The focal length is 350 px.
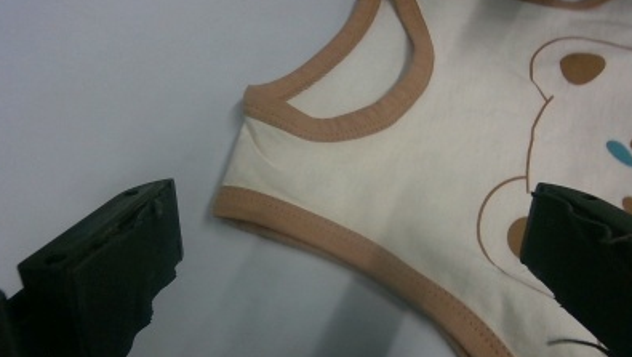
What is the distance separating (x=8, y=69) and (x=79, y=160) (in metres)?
0.059

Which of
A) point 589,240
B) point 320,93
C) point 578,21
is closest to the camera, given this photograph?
point 589,240

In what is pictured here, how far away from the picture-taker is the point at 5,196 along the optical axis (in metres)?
0.129

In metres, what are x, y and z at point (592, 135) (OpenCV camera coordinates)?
(0.139, -0.022, 0.172)

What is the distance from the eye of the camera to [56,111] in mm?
146

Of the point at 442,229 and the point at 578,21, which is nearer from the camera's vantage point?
the point at 442,229

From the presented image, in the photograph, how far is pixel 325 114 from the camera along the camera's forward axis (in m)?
0.160

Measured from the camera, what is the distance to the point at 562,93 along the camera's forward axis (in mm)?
181

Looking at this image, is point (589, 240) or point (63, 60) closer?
point (589, 240)

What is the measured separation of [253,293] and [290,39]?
12.4cm

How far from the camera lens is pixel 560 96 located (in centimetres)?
18.0

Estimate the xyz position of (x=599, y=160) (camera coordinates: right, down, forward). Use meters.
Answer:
(0.136, -0.008, 0.165)

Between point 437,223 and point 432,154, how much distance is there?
33mm

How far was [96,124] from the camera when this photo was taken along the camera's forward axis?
0.477ft

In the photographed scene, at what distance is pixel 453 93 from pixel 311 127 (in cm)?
7.6

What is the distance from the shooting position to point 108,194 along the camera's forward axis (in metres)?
0.133

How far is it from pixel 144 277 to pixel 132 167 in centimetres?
7.9

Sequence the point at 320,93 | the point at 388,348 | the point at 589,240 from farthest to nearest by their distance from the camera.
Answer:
the point at 320,93 > the point at 388,348 > the point at 589,240

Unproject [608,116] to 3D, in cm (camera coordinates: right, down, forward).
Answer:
(15.2, -3.3, 17.8)

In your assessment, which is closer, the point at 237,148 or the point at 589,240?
the point at 589,240

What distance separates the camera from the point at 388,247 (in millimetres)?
135

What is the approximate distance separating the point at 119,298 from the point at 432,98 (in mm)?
154

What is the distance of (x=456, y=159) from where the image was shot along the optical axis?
0.156 metres
